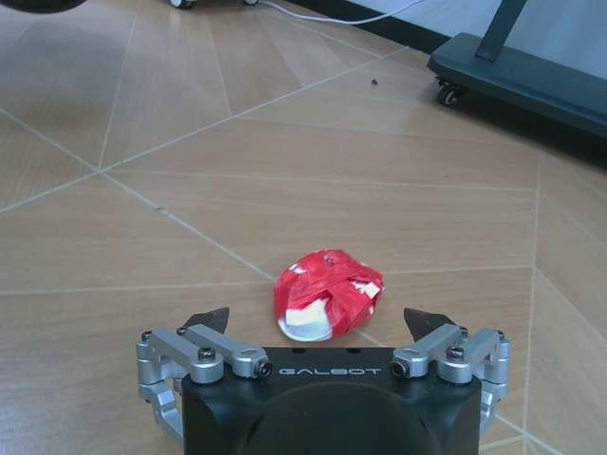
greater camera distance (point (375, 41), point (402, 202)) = Point (375, 41)
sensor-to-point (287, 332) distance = 9.9 in
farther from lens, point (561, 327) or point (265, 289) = Point (561, 327)
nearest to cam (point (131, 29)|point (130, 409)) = Point (130, 409)
